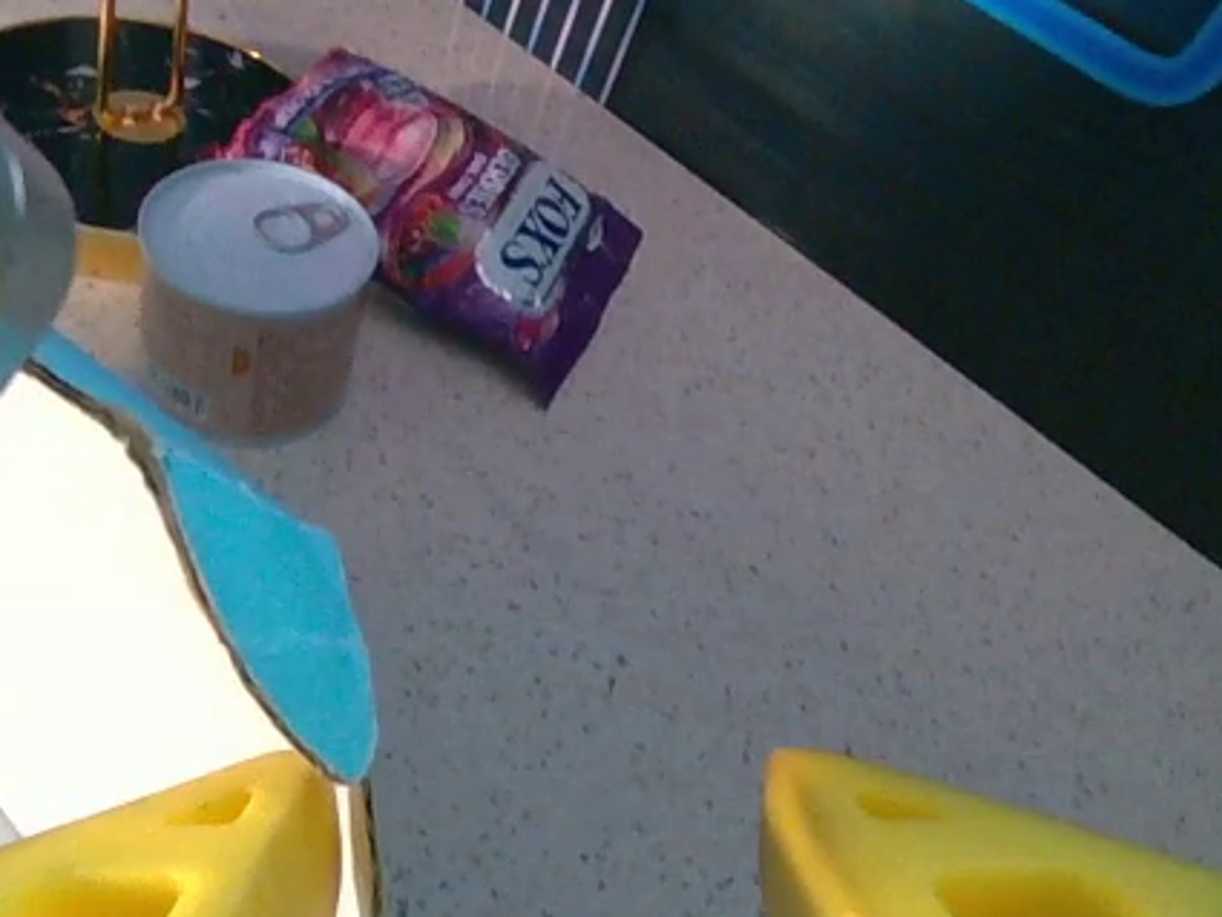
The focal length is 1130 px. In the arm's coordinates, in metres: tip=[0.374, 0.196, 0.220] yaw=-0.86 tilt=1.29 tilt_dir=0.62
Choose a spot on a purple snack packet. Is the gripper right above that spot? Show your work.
Purple snack packet: at (501, 248)
Spot straight below the gripper: below the image
Offset right in the image ~ 0.034 m
Offset up in the image ~ 0.310 m
Image right, in the arm's axes = (cos(yaw), sin(yaw)) = (cos(-0.86), sin(-0.86)) = (0.652, -0.758)
Image up, in the arm's axes = (-sin(yaw), cos(yaw)) = (0.758, 0.652)
Move = offset right * image right + offset up * image up = 0.034 * (0.652, -0.758) + 0.310 * (0.758, 0.652) = (0.257, 0.176) m
Target = tip + move = (0.374, 0.196) + (0.257, 0.176) = (0.631, 0.372) m
Distance to move = sqrt(0.257**2 + 0.176**2) = 0.311 m
Lined up (within 0.02 m)? 0.311 >= 0.02, so no
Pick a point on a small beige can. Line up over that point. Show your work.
Small beige can: at (263, 251)
Spot straight below the gripper: below the image
Offset right in the image ~ -0.050 m
Offset up in the image ~ 0.246 m
Image right, in the arm's axes = (cos(yaw), sin(yaw)) = (cos(-0.86), sin(-0.86)) = (0.652, -0.758)
Image up, in the arm's axes = (-sin(yaw), cos(yaw)) = (0.758, 0.652)
Move = offset right * image right + offset up * image up = -0.050 * (0.652, -0.758) + 0.246 * (0.758, 0.652) = (0.154, 0.198) m
Target = tip + move = (0.374, 0.196) + (0.154, 0.198) = (0.528, 0.394) m
Distance to move = sqrt(0.154**2 + 0.198**2) = 0.251 m
Lined up before the move (within 0.02 m)? 0.251 >= 0.02, so no
